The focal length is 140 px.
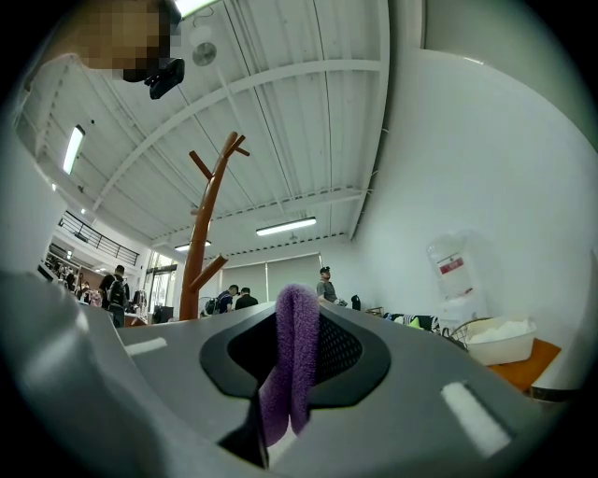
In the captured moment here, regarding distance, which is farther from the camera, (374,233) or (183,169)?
(374,233)

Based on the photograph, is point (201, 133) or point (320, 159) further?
point (320, 159)

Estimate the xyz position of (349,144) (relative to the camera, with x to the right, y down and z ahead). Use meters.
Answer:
(0.679, -1.230, 1.686)

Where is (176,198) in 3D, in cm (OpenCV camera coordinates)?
(-221.1, -63.4, 199.7)

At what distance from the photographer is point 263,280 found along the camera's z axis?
13.406ft

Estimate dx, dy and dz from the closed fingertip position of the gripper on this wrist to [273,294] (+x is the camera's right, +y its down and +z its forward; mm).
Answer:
(-771, 1699, 3738)

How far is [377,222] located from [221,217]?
3021 millimetres

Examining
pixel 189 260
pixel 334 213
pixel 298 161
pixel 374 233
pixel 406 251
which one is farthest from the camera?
pixel 334 213

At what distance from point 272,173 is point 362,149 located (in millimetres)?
1360

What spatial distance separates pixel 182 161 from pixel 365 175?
2705 mm

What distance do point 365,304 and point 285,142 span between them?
3.86 meters

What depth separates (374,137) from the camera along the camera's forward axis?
1449mm

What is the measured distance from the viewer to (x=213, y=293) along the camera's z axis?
12.752ft

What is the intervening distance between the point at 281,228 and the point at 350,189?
1.45m

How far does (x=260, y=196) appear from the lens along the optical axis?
7.779ft

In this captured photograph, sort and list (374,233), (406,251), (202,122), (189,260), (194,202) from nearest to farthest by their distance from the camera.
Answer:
(189,260), (202,122), (406,251), (194,202), (374,233)

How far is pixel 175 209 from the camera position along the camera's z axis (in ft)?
7.27

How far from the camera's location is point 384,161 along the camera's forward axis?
1.68 m

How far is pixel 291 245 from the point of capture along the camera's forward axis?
4.32 meters

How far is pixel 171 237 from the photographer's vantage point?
2806 mm

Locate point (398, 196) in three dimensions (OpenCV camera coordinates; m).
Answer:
(1.269, -0.484, 1.579)

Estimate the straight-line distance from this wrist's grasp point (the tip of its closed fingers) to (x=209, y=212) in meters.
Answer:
0.28

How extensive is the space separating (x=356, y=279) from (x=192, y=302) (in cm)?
390.7

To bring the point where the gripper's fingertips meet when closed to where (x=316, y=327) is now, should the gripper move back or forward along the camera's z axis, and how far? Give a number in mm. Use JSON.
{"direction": "back", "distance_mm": 33}

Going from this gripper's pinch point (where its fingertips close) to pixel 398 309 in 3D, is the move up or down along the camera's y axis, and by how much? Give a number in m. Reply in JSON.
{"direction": "down", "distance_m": 1.179}

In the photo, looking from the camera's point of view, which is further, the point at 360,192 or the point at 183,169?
the point at 360,192

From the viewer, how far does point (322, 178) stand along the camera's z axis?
2208mm
